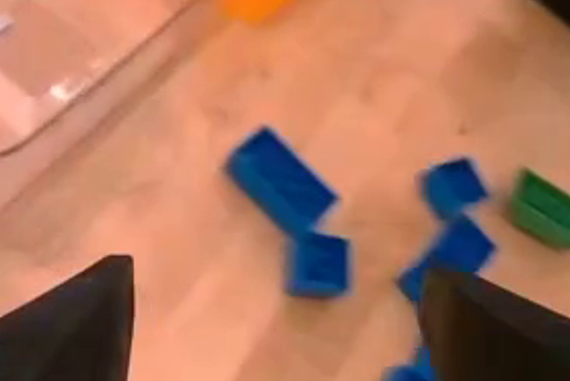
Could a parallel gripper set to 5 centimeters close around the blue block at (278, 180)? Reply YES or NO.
YES
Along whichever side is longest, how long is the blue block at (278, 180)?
Looks like 6.3 centimeters.
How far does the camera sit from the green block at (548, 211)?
Roughly 45.4 centimeters.
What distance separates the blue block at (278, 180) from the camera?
Depth: 39.3 centimeters.
